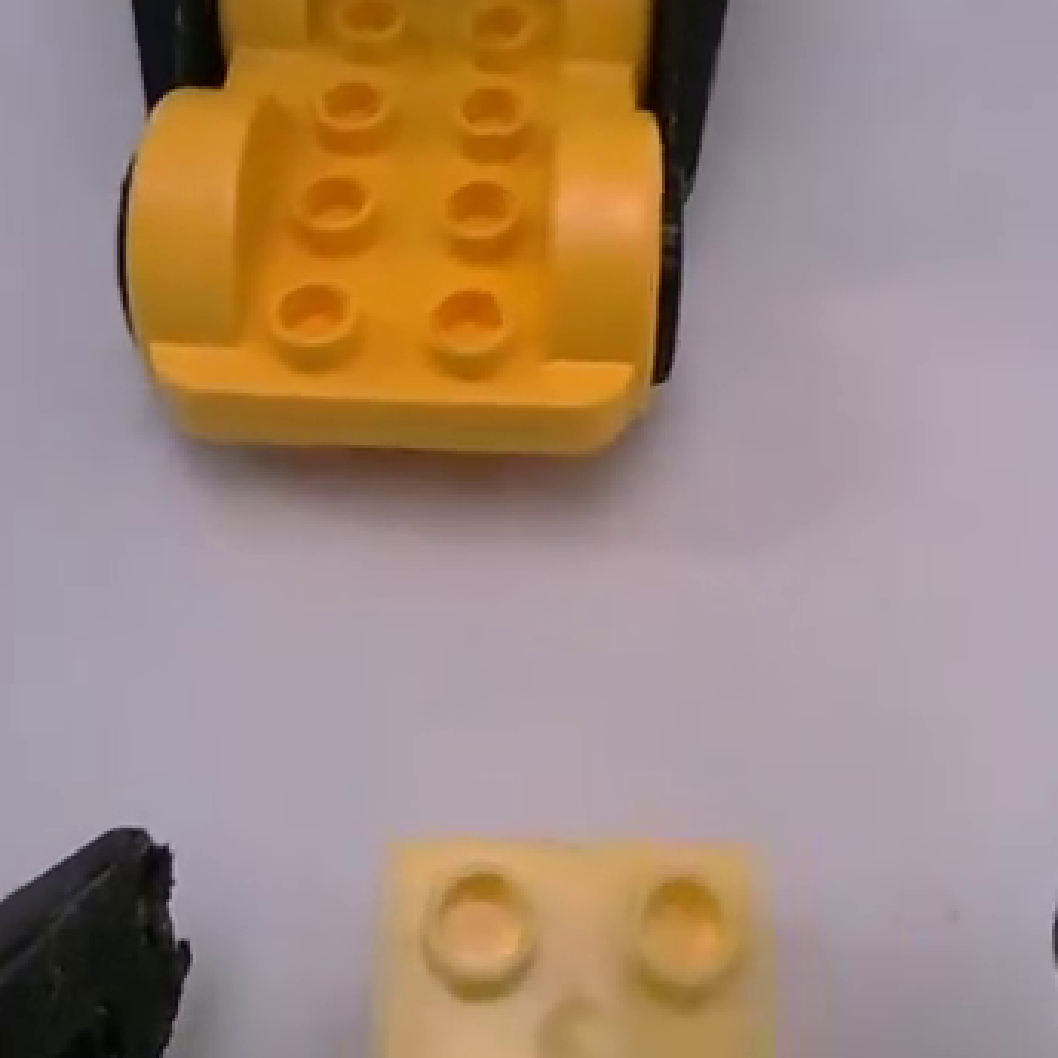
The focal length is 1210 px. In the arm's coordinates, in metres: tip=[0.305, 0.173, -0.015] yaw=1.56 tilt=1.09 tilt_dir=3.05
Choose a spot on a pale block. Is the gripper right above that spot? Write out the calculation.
Pale block: pixel (578, 1007)
Where the gripper would land: (608, 910)
Gap right in the picture ≈ -0.002 m
Gap up in the picture ≈ -0.007 m
Picture right, in the arm's axes = (cos(yaw), sin(yaw)) = (cos(1.56), sin(1.56)) = (0.011, 1.000)
Picture up, in the arm's axes = (-sin(yaw), cos(yaw)) = (-1.000, 0.011)
Move = gap right × picture right + gap up × picture up = -0.002 × (0.011, 1.000) + (-0.007) × (-1.000, 0.011) = (0.007, -0.002) m
New position = tip + move = (0.305, 0.173) + (0.007, -0.002) = (0.312, 0.171) m
Distance to move = √(0.007² + (-0.002)²) = 0.007 m
Lined up (within 0.02 m)? 0.007 < 0.02, so yes
